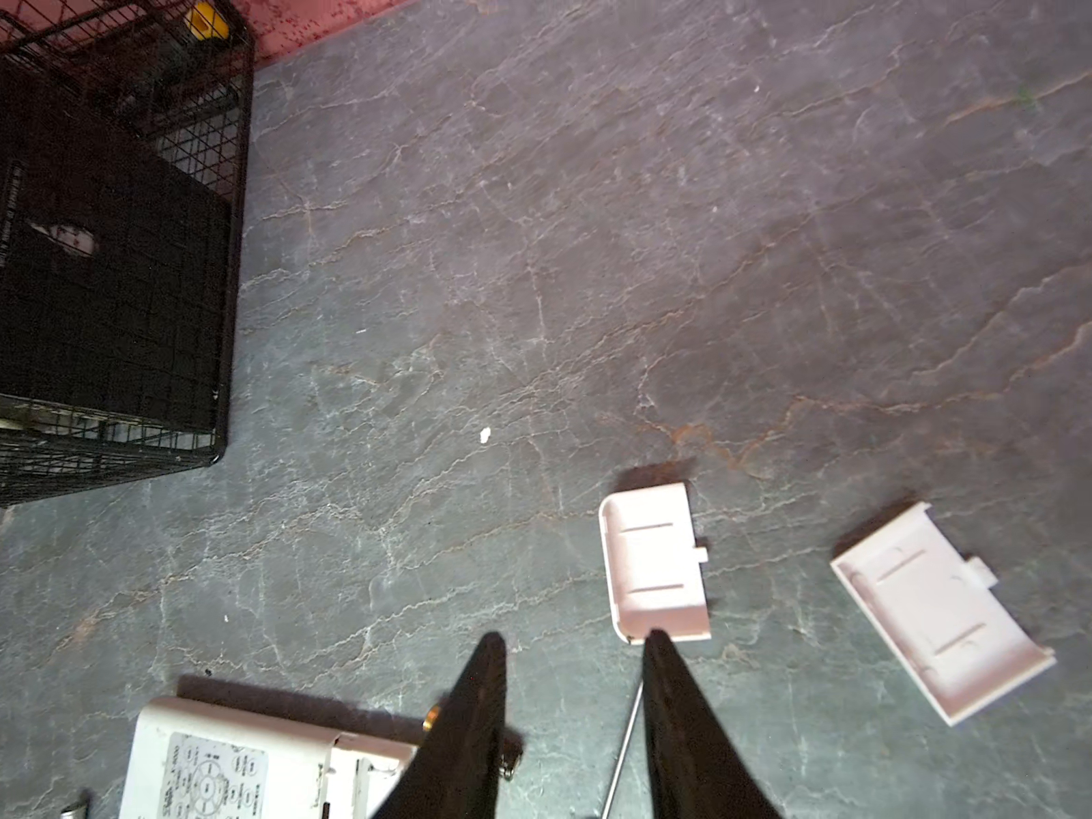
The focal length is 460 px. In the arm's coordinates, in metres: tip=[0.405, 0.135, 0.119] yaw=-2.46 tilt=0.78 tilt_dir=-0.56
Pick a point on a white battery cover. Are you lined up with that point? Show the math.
White battery cover: pixel (658, 559)
Going straight down, the gripper lands at: (636, 593)
Gap right in the picture ≈ 0.010 m
Gap up in the picture ≈ 0.012 m
Picture right, in the arm's axes = (cos(yaw), sin(yaw)) = (cos(-2.46), sin(-2.46)) = (-0.777, -0.630)
Picture up, in the arm's axes = (-sin(yaw), cos(yaw)) = (0.630, -0.777)
Move = gap right × picture right + gap up × picture up = 0.010 × (-0.777, -0.630) + 0.012 × (0.630, -0.777) = (0.000, -0.016) m
Goal = tip + move = (0.405, 0.135) + (0.000, -0.016) = (0.405, 0.119) m
Distance to move = √(0.000² + (-0.016)²) = 0.016 m
Lined up (within 0.02 m)? 0.016 < 0.02, so yes
